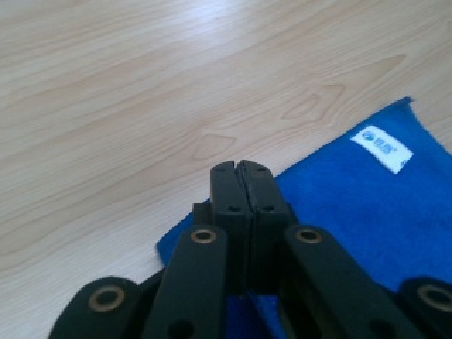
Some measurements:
How far does the white label @ (391, 153) extend at its longest?
(A) 3 centimeters
(B) 8 centimeters
(C) 5 centimeters
Answer: A
Tell me the distance from the viewpoint to the blue terry microfibre cloth @ (414, 221).
(A) 12 centimeters
(B) 8 centimeters
(C) 18 centimeters
(D) 27 centimeters
Answer: C
Report the depth value at the white label @ (391, 153).
(A) 20 centimeters
(B) 40 centimeters
Answer: A
